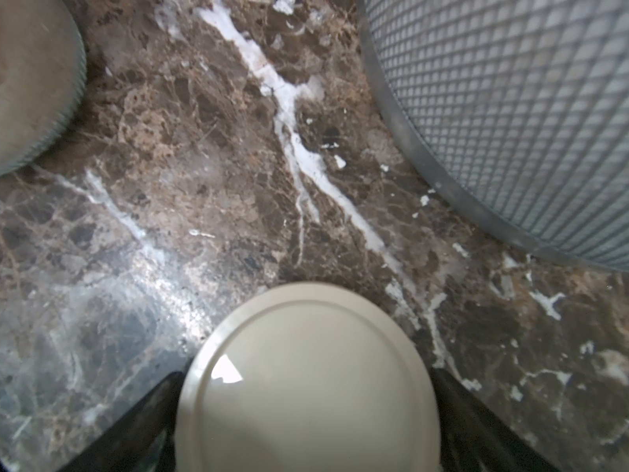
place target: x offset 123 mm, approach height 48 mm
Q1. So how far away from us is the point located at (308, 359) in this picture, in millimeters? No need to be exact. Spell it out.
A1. Eighty-six millimetres.

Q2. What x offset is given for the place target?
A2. The x offset given is 123 mm.

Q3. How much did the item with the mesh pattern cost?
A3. I can't tell its price from the photo.

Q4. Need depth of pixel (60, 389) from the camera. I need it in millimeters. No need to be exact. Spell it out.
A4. Ninety-four millimetres.

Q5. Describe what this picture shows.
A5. A close view of a brown marble surface with white veins, with a round cream-coloured object at the bottom, a grey mesh-textured object at the upper right and part of another rounded object at the upper left.

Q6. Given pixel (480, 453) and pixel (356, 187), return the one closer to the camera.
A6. Pixel (480, 453).

